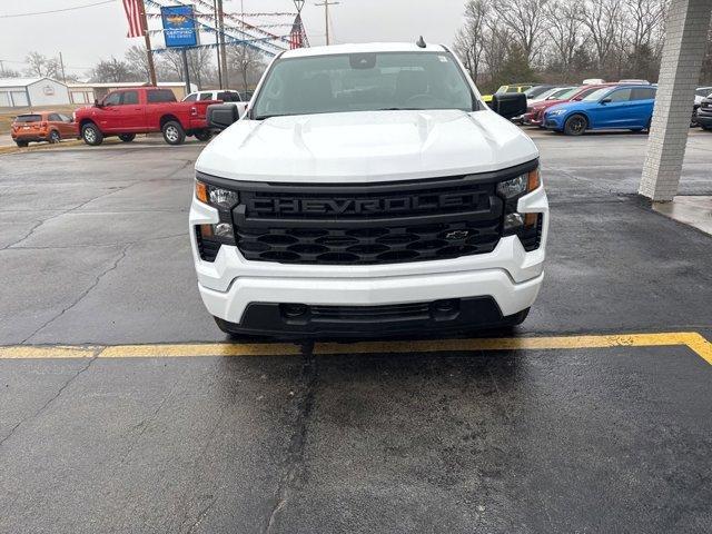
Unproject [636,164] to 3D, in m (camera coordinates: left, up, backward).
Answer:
(-5.98, 2.19, -11.12)

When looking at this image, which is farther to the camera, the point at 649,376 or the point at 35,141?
the point at 35,141

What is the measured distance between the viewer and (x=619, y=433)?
2.64m

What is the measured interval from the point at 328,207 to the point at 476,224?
78cm

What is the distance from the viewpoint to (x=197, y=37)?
29531mm

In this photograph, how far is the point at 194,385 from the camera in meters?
3.21

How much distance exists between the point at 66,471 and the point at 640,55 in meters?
60.4

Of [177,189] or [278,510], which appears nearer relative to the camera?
[278,510]

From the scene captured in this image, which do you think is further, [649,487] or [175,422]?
[175,422]

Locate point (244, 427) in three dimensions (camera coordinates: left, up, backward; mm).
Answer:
(599, -861, -2797)

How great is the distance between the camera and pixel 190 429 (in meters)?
2.80

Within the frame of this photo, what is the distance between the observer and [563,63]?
64.3m

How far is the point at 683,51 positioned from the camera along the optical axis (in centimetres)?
680

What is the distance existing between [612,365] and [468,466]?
4.53ft

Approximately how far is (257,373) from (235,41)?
35220 mm

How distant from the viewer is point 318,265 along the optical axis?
2.78 metres

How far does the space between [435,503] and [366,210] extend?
1.41 meters

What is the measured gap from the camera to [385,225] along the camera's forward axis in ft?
8.80

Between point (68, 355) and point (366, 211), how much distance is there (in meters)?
2.45

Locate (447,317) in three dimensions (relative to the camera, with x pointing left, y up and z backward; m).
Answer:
(-0.49, -0.27, -2.79)

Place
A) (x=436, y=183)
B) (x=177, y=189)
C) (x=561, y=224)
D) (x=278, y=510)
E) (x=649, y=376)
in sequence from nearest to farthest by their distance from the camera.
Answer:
1. (x=278, y=510)
2. (x=436, y=183)
3. (x=649, y=376)
4. (x=561, y=224)
5. (x=177, y=189)

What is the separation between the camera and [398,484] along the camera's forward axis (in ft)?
7.76

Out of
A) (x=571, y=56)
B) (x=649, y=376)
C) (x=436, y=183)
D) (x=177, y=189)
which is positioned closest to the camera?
(x=436, y=183)
